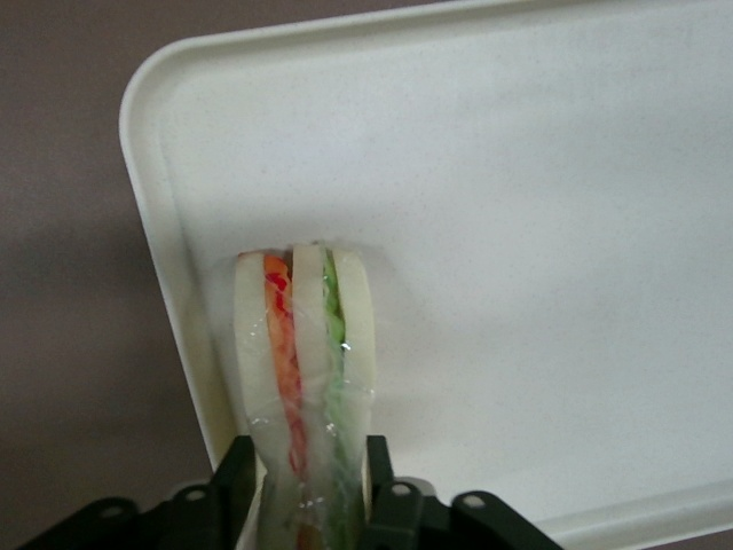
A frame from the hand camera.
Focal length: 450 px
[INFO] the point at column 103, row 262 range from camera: 184 mm
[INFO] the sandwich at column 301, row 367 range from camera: 148 mm
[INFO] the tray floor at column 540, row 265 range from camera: 203 mm
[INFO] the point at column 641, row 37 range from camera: 186 mm
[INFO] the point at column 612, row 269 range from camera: 207 mm
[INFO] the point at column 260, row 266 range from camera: 172 mm
